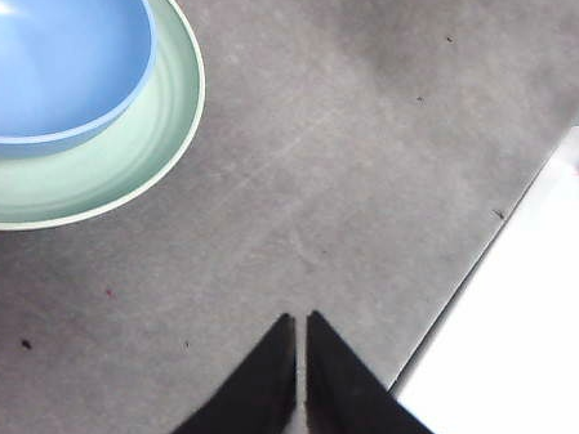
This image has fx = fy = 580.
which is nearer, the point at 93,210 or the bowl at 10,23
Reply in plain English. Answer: Of the point at 93,210 and the bowl at 10,23, the one in front from the camera's view is the point at 93,210.
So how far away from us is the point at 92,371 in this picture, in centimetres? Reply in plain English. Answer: From the lens, the point at 92,371 is about 28.6 centimetres away.
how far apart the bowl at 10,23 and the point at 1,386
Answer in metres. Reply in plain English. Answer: Between the bowl at 10,23 and the point at 1,386, the distance is 0.186 metres.
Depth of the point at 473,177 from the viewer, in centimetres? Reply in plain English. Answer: Measured from the camera, the point at 473,177 is 43.4 centimetres away.
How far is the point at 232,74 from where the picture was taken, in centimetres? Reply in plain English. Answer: The camera is separated from the point at 232,74 by 38.2 centimetres.
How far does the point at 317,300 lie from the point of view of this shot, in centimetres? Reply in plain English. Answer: The estimated depth of the point at 317,300 from the camera is 34.6 centimetres.
